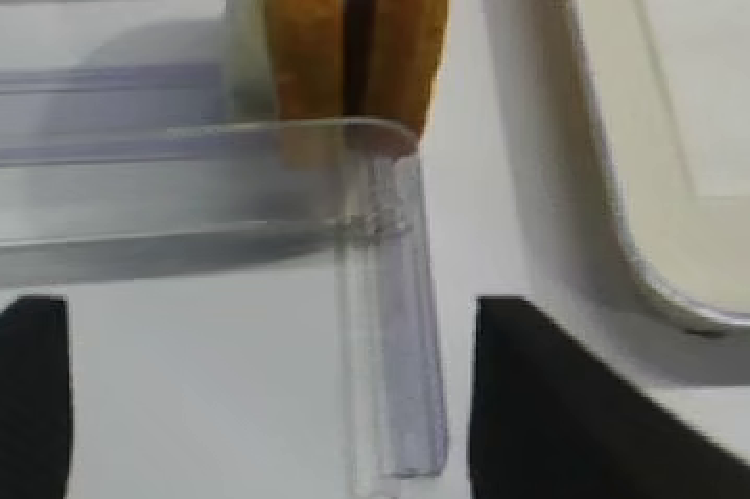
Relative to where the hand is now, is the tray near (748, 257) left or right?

Looks like right.

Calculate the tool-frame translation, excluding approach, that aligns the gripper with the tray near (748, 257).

Move the gripper 14.4 centimeters to the right and 7.7 centimeters down.

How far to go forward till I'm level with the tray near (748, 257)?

Roughly 16.9 centimeters.

